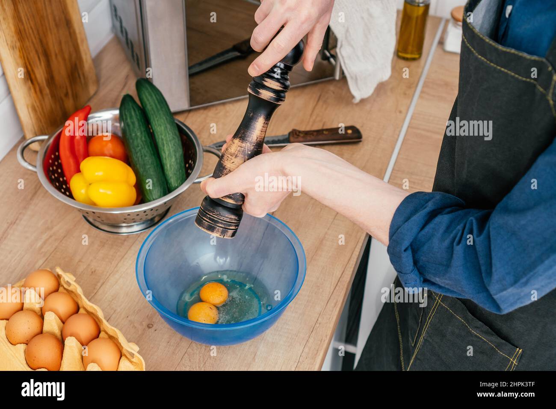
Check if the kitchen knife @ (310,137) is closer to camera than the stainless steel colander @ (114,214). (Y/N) N
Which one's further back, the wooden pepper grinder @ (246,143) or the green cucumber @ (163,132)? the green cucumber
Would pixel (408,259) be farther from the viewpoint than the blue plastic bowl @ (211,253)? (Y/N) N
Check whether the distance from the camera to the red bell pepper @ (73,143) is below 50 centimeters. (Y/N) N
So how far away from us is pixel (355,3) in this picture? 131.4 centimeters
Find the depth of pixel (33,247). 111.9 centimeters
